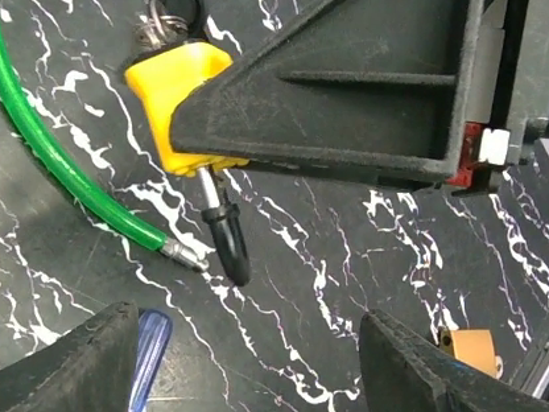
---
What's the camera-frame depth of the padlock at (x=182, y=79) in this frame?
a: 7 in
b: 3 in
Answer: a
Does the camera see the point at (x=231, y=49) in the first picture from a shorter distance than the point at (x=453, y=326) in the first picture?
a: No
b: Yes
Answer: b
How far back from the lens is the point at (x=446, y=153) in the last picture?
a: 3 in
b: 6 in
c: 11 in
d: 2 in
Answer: b
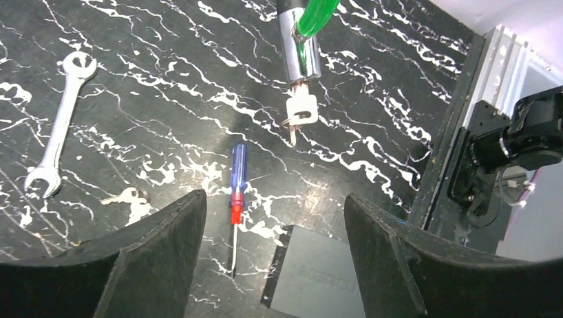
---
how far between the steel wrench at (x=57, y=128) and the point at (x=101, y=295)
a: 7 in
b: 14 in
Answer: b
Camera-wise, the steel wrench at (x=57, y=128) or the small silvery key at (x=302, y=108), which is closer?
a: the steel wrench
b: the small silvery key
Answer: b
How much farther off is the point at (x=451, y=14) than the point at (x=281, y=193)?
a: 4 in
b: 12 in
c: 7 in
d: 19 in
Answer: c
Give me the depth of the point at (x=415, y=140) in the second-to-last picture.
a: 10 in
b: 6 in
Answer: b
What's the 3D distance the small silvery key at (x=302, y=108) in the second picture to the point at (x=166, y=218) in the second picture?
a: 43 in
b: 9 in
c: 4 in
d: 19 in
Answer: c
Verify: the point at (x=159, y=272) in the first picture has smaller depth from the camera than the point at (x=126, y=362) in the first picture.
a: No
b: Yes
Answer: a
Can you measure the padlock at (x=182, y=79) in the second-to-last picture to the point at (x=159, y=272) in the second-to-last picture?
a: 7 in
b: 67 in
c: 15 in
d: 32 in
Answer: a
